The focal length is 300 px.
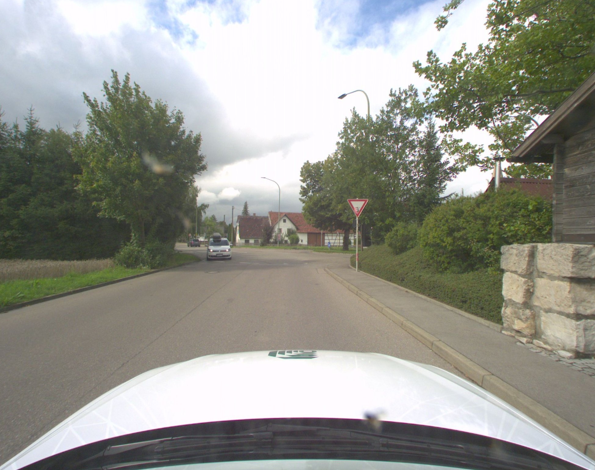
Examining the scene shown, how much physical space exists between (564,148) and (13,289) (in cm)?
1146

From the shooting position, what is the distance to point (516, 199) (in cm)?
566

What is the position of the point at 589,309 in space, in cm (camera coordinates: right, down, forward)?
(345, 88, 360)

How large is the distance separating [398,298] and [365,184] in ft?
22.3

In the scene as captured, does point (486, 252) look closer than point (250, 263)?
Yes

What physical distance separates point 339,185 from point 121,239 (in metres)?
13.9

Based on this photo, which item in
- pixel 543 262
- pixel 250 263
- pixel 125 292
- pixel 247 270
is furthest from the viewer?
pixel 250 263

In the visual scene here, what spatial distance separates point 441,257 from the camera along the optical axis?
22.7 ft

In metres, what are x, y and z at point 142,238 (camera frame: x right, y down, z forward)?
(-8.43, 0.21, 15.76)

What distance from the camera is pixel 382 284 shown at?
8902mm

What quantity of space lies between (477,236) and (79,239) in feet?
67.5

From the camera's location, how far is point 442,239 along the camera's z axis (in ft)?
21.0

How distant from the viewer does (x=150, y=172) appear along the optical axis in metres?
13.6

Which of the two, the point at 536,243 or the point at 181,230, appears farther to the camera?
the point at 181,230

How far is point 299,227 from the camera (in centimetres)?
6904

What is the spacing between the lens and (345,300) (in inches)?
287

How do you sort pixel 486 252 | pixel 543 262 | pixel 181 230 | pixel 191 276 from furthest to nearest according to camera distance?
pixel 181 230 > pixel 191 276 > pixel 486 252 > pixel 543 262

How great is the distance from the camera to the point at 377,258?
11135 mm

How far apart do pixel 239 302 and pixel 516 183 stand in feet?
23.2

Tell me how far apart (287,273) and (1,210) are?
1710cm

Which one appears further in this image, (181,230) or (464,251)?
(181,230)

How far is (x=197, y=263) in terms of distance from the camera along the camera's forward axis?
18.4 meters

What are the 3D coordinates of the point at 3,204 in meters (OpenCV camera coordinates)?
(-16.38, -1.66, 15.93)
